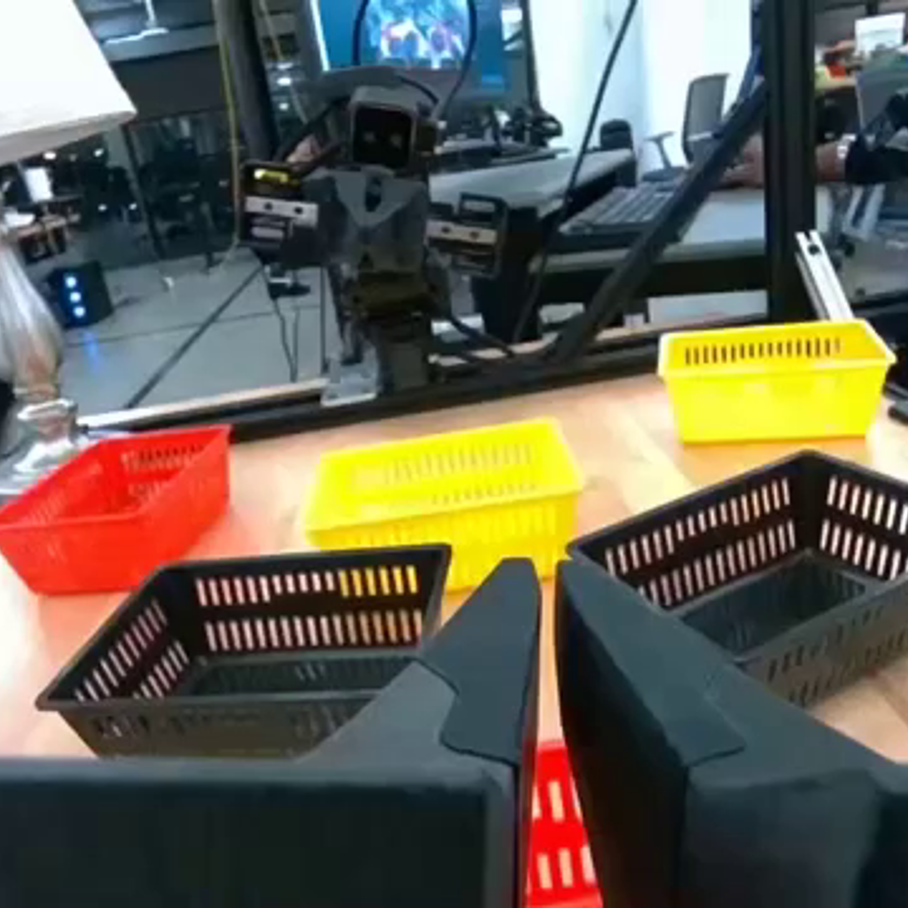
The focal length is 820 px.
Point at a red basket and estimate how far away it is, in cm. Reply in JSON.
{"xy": [155, 500], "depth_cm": 49.6}
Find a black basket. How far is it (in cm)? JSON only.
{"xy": [810, 558], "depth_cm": 42.1}
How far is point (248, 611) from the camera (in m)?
0.41
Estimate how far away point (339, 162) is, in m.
0.59
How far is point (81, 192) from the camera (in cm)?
592.6
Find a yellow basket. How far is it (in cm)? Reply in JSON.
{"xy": [457, 480], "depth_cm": 52.5}
